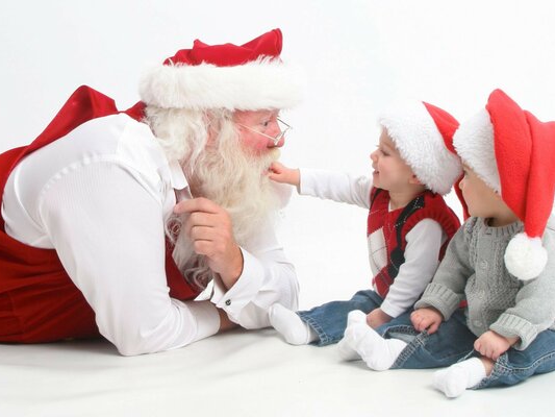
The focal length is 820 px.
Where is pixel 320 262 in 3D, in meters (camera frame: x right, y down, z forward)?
(0.22, 0.28, 4.33)

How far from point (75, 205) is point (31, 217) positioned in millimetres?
230

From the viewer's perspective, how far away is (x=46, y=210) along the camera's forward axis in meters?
2.50

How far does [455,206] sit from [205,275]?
2.43 metres

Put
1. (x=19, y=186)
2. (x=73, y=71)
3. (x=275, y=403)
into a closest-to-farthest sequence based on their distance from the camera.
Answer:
(x=275, y=403) → (x=19, y=186) → (x=73, y=71)

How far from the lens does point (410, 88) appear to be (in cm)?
506

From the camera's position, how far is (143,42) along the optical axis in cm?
503

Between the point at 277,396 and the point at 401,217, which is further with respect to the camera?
the point at 401,217

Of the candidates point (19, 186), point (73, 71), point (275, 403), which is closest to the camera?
point (275, 403)

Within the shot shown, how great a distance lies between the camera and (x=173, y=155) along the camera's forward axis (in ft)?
8.89

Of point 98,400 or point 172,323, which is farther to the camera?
point 172,323

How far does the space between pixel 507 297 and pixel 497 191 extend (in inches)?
13.1

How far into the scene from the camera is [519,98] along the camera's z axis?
5109 mm

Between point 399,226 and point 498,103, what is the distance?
2.11 feet

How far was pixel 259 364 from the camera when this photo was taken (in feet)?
8.46

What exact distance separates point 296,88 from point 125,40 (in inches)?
94.8

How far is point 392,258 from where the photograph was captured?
2.87m

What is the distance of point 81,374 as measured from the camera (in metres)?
2.47

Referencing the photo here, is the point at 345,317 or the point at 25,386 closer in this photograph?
the point at 25,386

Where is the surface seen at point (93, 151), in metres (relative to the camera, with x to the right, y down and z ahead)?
(-0.56, -0.17, 2.50)

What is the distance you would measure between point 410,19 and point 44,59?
7.45 feet

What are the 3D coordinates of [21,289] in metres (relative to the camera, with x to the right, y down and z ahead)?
(-0.85, 0.27, 2.74)

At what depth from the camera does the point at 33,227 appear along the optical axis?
2.65 meters
